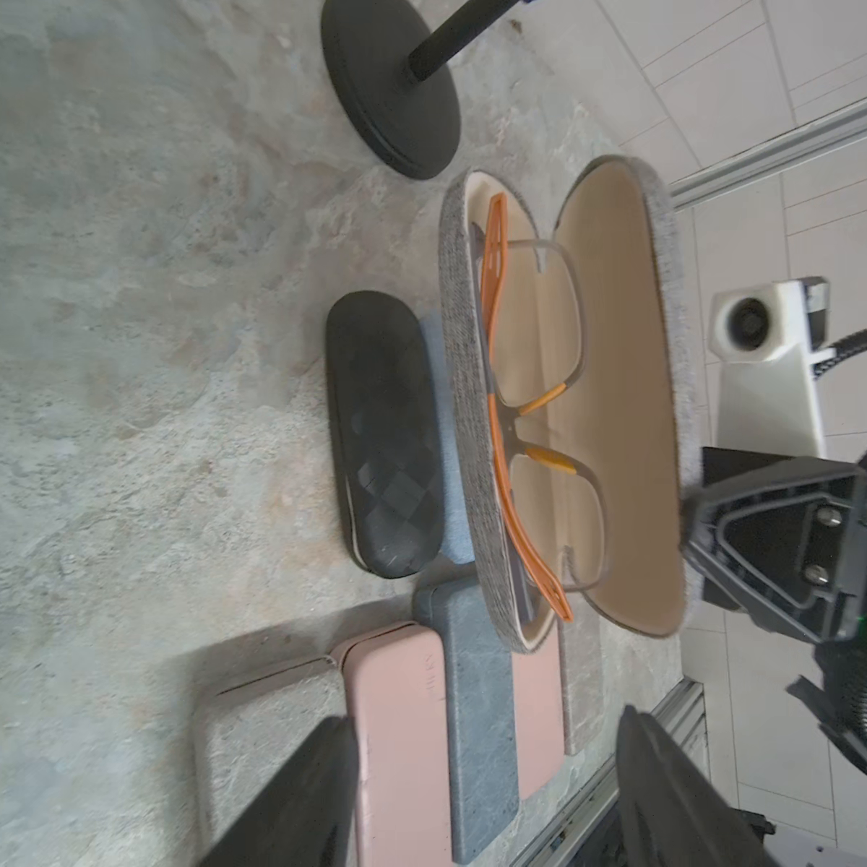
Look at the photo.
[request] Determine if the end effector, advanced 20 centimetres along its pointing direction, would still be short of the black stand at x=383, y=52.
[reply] yes
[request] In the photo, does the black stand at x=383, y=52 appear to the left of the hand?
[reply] yes
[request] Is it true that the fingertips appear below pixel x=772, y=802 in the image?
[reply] no
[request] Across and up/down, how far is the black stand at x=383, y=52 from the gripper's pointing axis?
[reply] 7.1 centimetres left, 16.6 centimetres up
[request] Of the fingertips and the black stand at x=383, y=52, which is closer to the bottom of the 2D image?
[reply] the fingertips
